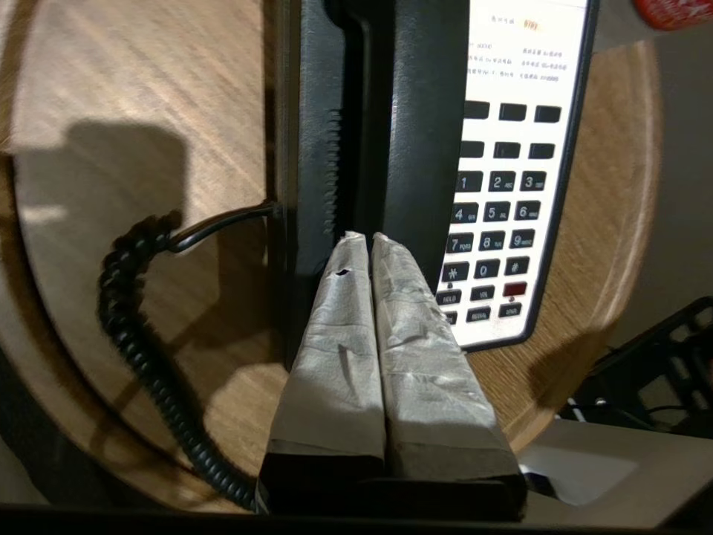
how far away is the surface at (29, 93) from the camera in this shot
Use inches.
In this image, the depth of the surface at (29, 93) is roughly 8 in.
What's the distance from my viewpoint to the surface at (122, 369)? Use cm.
The surface at (122, 369) appears at a camera distance of 22 cm.
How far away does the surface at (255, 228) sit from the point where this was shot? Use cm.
Measured from the camera, the surface at (255, 228) is 24 cm away.
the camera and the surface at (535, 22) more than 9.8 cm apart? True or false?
True
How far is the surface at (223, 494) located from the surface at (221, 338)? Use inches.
Taking depth into account, the surface at (223, 494) and the surface at (221, 338) are 3 in apart.
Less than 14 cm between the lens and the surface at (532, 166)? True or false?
False
